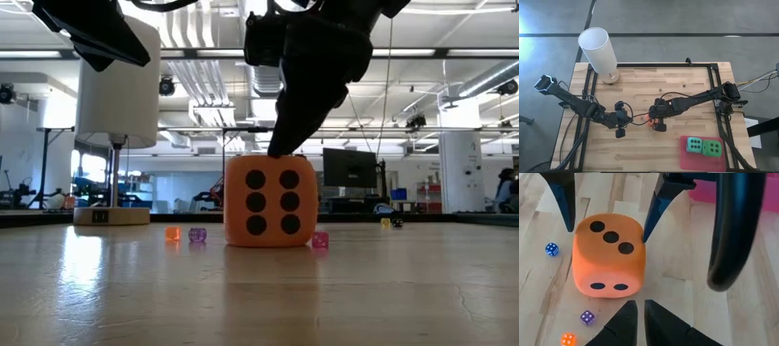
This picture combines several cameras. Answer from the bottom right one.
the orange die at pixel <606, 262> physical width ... 7.8 cm
